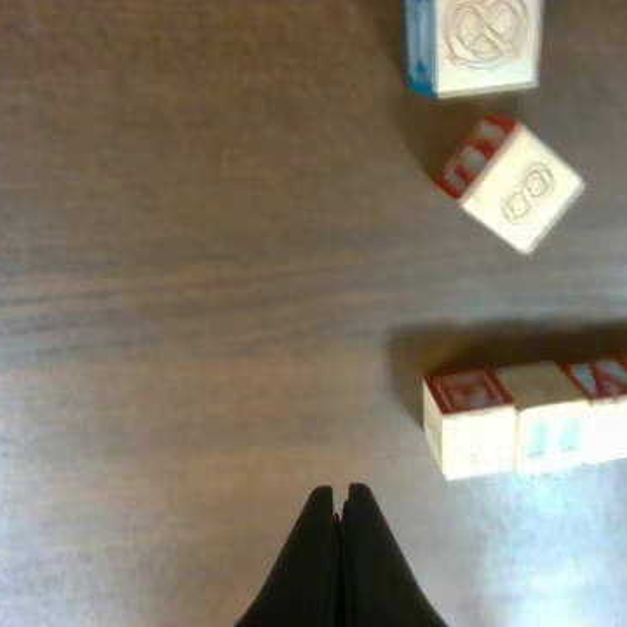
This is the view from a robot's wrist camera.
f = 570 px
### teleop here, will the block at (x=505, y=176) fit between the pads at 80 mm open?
yep

